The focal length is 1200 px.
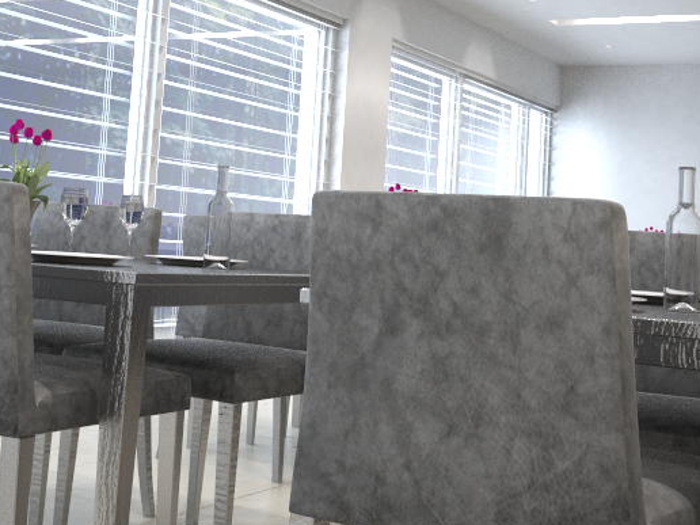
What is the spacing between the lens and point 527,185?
11.1 metres

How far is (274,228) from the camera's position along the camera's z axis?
2825 millimetres

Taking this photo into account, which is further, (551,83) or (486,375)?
(551,83)

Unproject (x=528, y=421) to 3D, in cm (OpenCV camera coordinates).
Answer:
(18, 16, 128)

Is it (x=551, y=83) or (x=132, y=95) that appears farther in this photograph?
(x=551, y=83)

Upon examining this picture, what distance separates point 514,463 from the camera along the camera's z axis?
4.23 feet

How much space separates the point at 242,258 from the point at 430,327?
5.14 ft

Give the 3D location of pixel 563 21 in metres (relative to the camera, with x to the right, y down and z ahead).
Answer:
(1.67, -1.88, 9.27)

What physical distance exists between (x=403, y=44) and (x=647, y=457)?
7026mm

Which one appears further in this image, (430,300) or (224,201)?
(224,201)

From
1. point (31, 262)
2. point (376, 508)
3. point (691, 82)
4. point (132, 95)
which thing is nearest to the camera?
point (376, 508)

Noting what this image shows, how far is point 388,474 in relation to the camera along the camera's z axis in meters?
1.37

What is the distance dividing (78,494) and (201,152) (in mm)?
3447

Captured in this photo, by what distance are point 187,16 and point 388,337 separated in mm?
5163

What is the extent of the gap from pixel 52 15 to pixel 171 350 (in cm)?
328

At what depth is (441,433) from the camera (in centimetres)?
134

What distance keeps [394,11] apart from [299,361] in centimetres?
584

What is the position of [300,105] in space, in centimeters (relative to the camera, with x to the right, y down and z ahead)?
(-31, -97, 736)

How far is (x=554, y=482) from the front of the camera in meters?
1.27

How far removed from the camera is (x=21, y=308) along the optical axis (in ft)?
5.94

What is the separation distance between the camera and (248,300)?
2223 mm

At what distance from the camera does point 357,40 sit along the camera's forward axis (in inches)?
300

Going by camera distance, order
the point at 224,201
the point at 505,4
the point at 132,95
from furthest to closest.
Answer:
the point at 505,4
the point at 132,95
the point at 224,201
